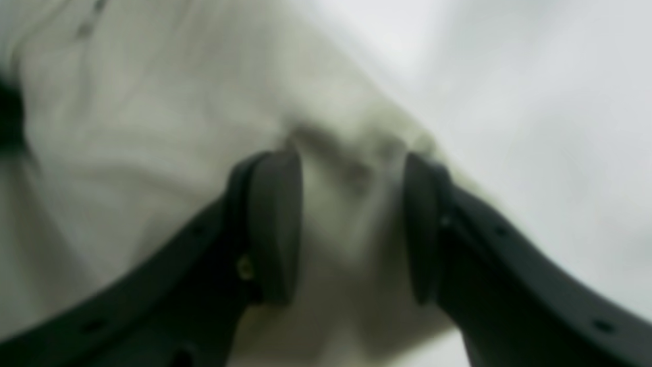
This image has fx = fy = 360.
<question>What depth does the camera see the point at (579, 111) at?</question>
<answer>~14.7 cm</answer>
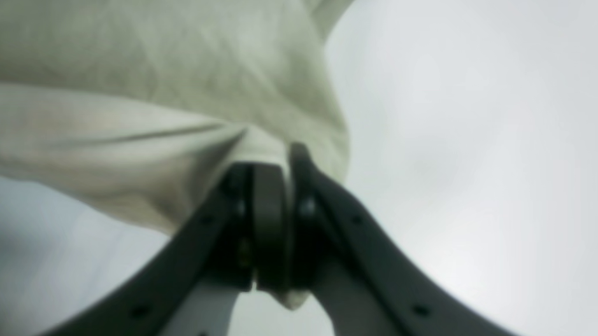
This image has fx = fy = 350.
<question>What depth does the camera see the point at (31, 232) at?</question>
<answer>~22.4 cm</answer>
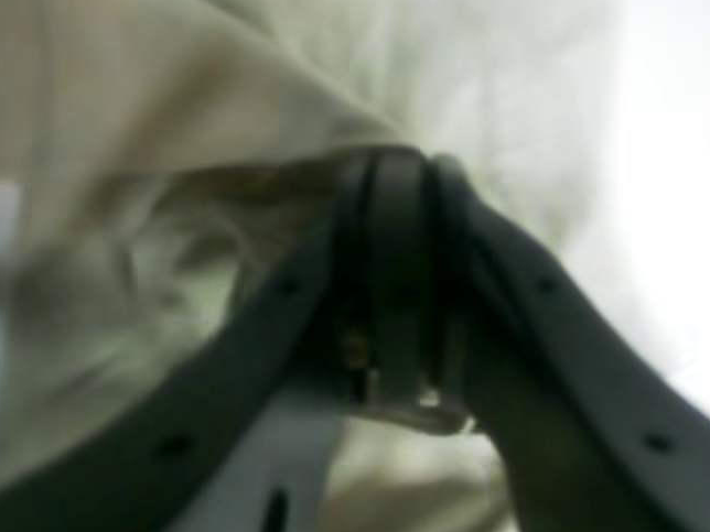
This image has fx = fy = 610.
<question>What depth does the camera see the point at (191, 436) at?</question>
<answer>~6.3 cm</answer>
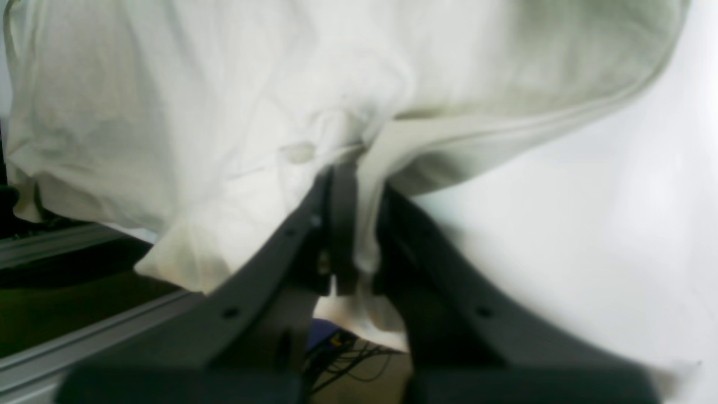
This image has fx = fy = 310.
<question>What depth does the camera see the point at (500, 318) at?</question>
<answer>~5.7 cm</answer>
